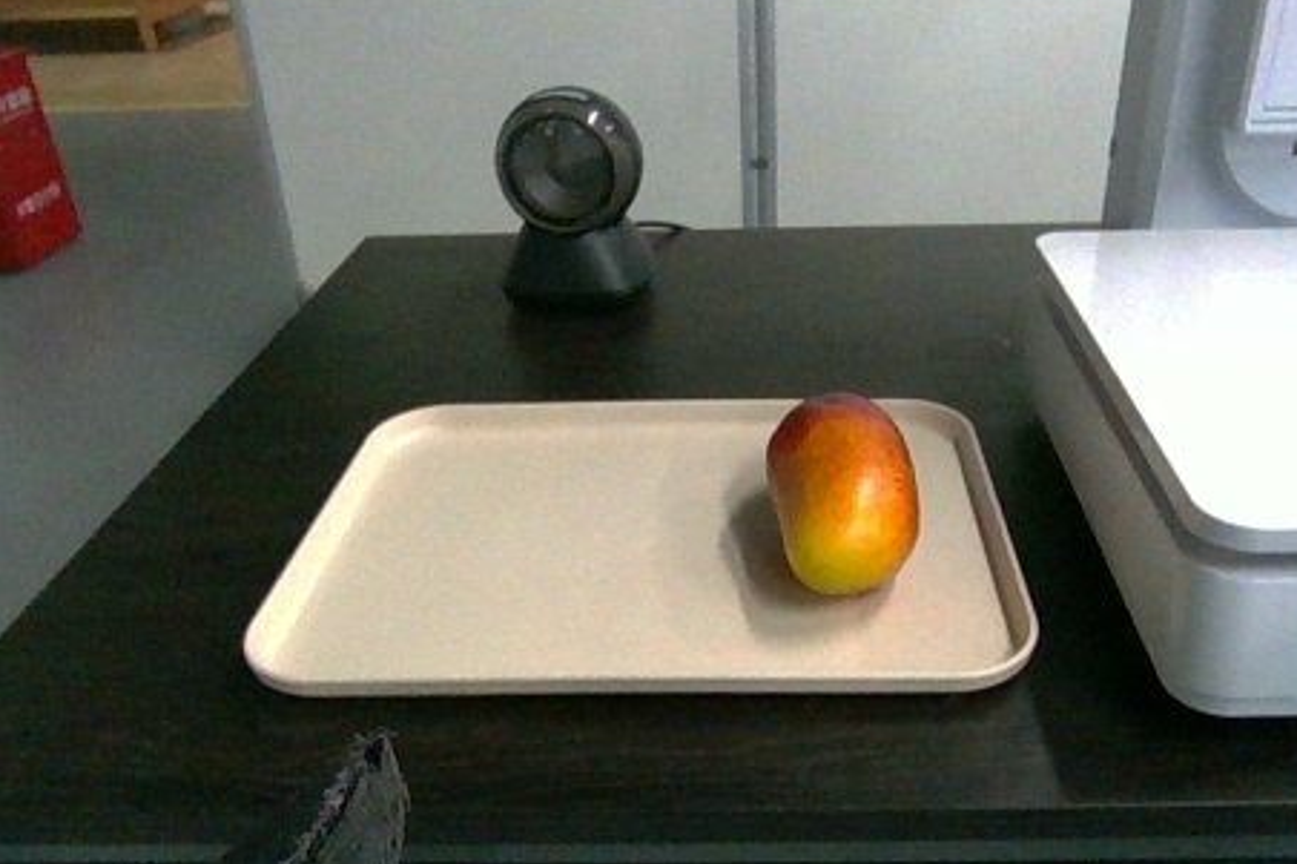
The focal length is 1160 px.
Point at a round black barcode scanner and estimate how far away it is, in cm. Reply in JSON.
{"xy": [569, 196], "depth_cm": 72.6}
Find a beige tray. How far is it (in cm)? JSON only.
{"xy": [532, 558], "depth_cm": 50.0}
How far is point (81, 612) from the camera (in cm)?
47.6
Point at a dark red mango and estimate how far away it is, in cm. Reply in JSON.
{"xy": [845, 498], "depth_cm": 44.4}
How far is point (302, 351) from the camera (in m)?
0.698
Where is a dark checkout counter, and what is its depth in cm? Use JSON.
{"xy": [187, 638], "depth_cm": 46.2}
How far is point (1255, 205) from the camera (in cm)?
64.8
